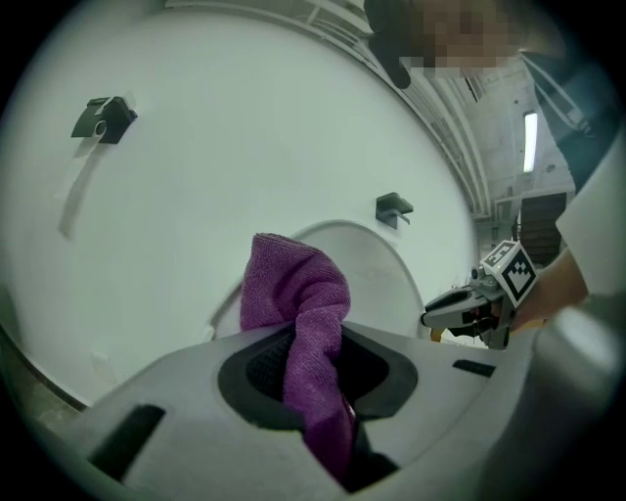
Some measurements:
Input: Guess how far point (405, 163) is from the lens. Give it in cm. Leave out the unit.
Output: 79.6
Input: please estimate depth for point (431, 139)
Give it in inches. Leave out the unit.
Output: 50.6
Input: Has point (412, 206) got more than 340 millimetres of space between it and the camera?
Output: Yes.
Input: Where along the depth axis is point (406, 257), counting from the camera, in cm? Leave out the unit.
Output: 70.1
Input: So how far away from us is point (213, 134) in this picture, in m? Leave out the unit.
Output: 0.314
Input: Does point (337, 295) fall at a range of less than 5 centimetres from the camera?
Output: No.
